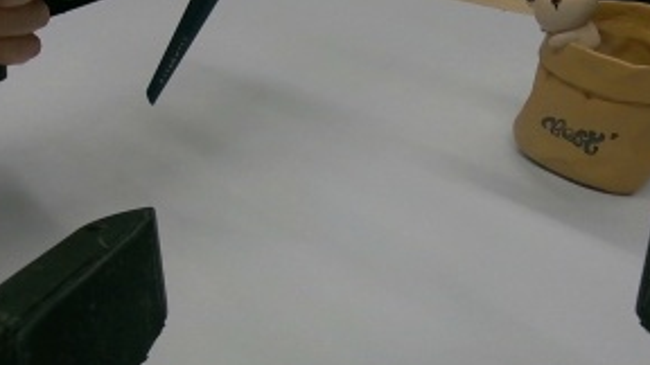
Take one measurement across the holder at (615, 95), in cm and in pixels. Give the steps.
Physical size: about 9.6 cm
Edges: (551, 169), (635, 2)
Apparent size = sqrt((635 - 551)^2 + (169 - 2)^2) = 187 px
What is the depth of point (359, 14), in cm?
47.1
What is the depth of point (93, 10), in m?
0.544
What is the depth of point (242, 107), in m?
0.364
